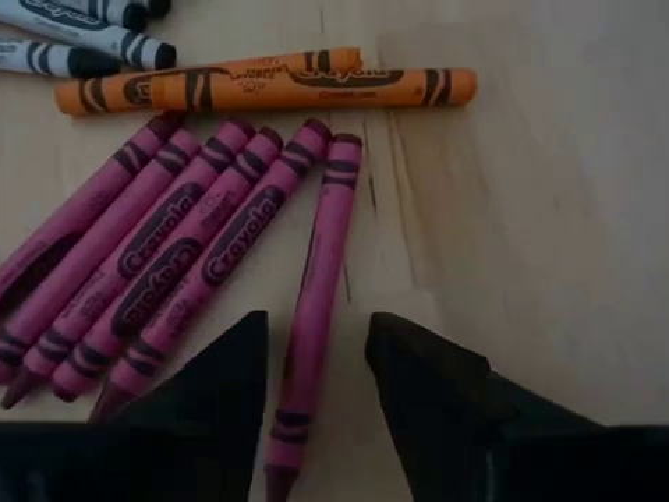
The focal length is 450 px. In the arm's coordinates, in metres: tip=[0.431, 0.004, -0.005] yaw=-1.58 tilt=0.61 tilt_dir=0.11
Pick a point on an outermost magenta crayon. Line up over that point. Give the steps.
Outermost magenta crayon: pixel (311, 301)
Going straight down, the gripper lands at: (330, 333)
Gap right in the image ≈ -0.004 m
Gap up in the image ≈ 0.008 m
Image right, in the arm's axes = (cos(yaw), sin(yaw)) = (cos(-1.58), sin(-1.58)) = (-0.009, -1.000)
Image up, in the arm's axes = (-sin(yaw), cos(yaw)) = (1.000, -0.009)
Move = gap right × image right + gap up × image up = -0.004 × (-0.009, -1.000) + 0.008 × (1.000, -0.009) = (0.008, 0.004) m
New position = tip + move = (0.431, 0.004) + (0.008, 0.004) = (0.439, 0.008) m
Length of the move = √(0.008² + 0.004²) = 0.009 m
Lined up before moving (within 0.02 m)? 0.009 < 0.02, so yes
